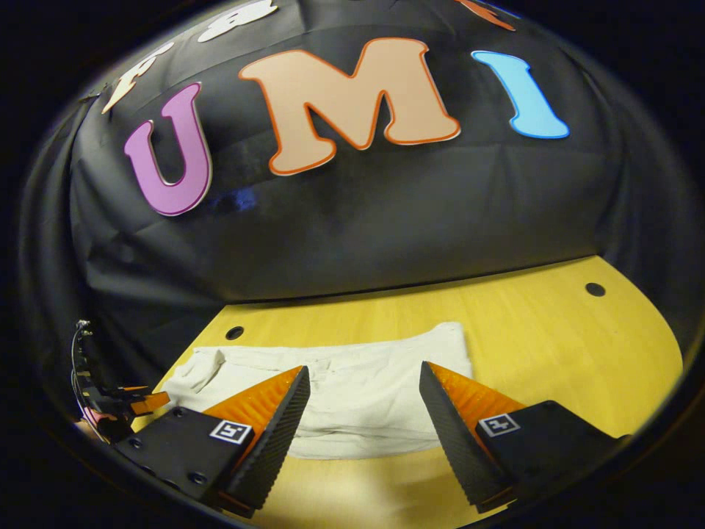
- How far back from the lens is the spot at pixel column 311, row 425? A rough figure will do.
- 254 millimeters
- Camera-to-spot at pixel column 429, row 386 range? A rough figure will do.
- 121 millimeters
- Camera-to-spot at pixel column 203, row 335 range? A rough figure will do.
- 543 millimeters
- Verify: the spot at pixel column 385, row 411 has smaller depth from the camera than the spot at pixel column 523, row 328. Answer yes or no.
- yes
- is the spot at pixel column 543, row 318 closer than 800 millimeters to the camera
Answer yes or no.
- yes
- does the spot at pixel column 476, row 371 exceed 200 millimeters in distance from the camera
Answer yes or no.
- yes
